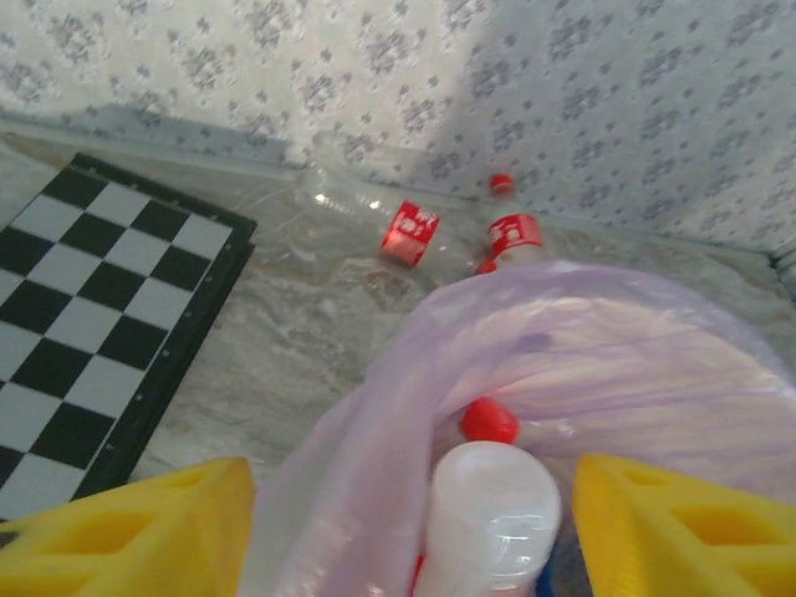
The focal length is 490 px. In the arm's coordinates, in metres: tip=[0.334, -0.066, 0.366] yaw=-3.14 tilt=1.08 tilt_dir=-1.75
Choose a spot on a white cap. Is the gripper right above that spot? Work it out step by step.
White cap: at (495, 500)
Where the gripper would land: (268, 588)
Error right in the image ~ 0.073 m
Error up in the image ~ 0.023 m
Image right, in the arm's axes = (cos(yaw), sin(yaw)) = (cos(-3.14), sin(-3.14)) = (-1.000, -0.002)
Image up, in the arm's axes = (-sin(yaw), cos(yaw)) = (0.002, -1.000)
Move = error right * image right + error up * image up = 0.073 * (-1.000, -0.002) + 0.023 * (0.002, -1.000) = (-0.073, -0.023) m
Target = tip + move = (0.334, -0.066) + (-0.073, -0.023) = (0.261, -0.089) m
Length of the move = sqrt((-0.073)**2 + (-0.023)**2) = 0.077 m
Lined up (within 0.02 m)? 0.077 >= 0.02, so no
